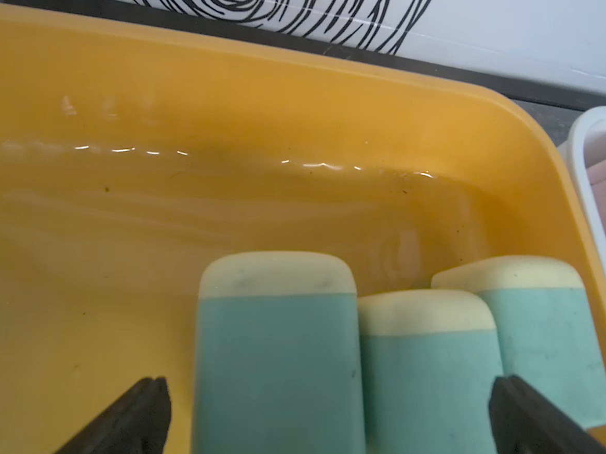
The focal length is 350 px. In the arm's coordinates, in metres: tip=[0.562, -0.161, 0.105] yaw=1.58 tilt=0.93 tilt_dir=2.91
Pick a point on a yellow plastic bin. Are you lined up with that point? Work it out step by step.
Yellow plastic bin: pixel (62, 157)
Spot straight below the gripper: (315, 388)
Gap right in the picture ≈ -0.116 m
Gap up in the picture ≈ 0.097 m
Picture right, in the arm's axes = (cos(yaw), sin(yaw)) = (cos(1.58), sin(1.58)) = (-0.009, 1.000)
Picture up, in the arm's axes = (-sin(yaw), cos(yaw)) = (-1.000, -0.009)
Move = gap right × picture right + gap up × picture up = -0.116 × (-0.009, 1.000) + 0.097 × (-1.000, -0.009) = (-0.096, -0.117) m
Target = tip + move = (0.562, -0.161) + (-0.096, -0.117) = (0.466, -0.278) m
Length of the move = √((-0.096)² + (-0.117)²) = 0.151 m
Lined up (within 0.02 m)? 0.151 ≥ 0.02, so no
